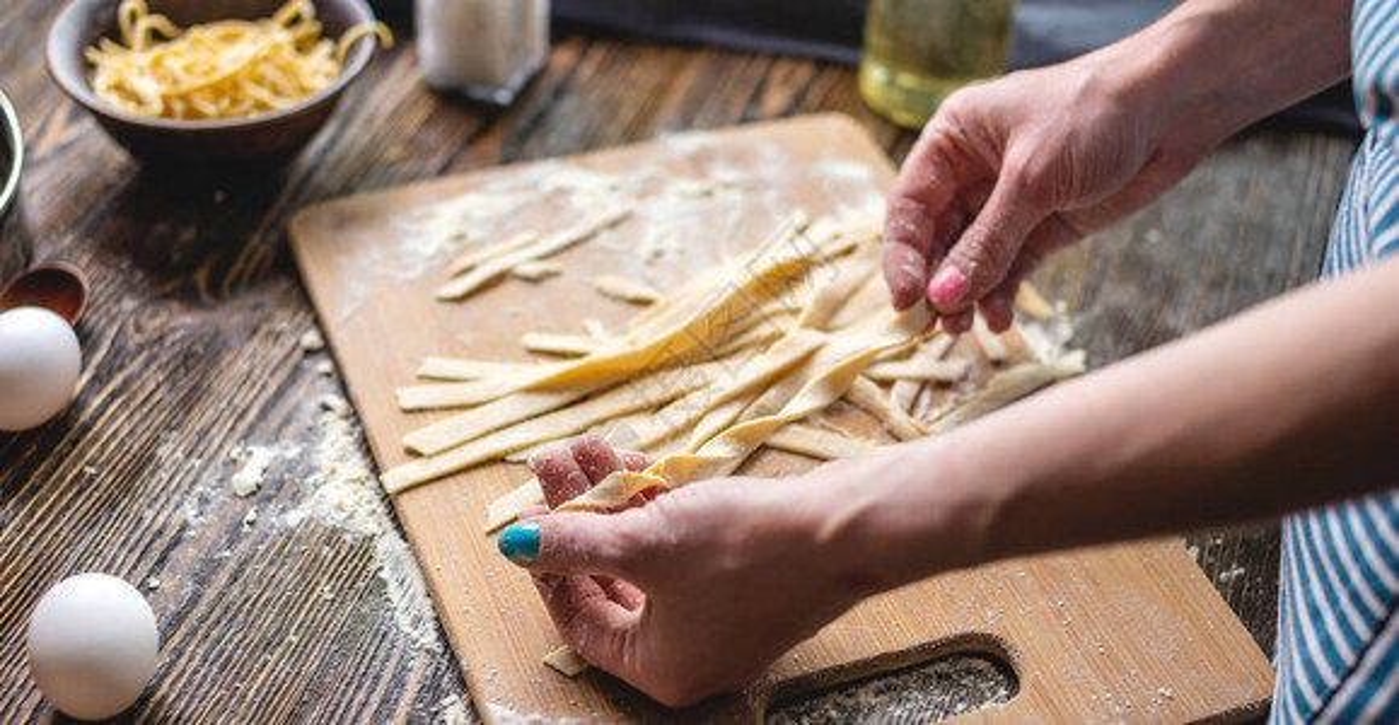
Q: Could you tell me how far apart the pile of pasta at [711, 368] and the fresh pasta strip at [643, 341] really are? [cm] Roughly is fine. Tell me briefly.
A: ~3 cm
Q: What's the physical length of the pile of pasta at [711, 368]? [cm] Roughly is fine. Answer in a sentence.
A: My estimate is 28 cm.
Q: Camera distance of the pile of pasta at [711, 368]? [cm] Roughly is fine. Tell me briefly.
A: Maybe 80 cm.
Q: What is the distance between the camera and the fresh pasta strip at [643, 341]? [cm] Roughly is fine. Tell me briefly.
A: Somewhere near 80 cm.
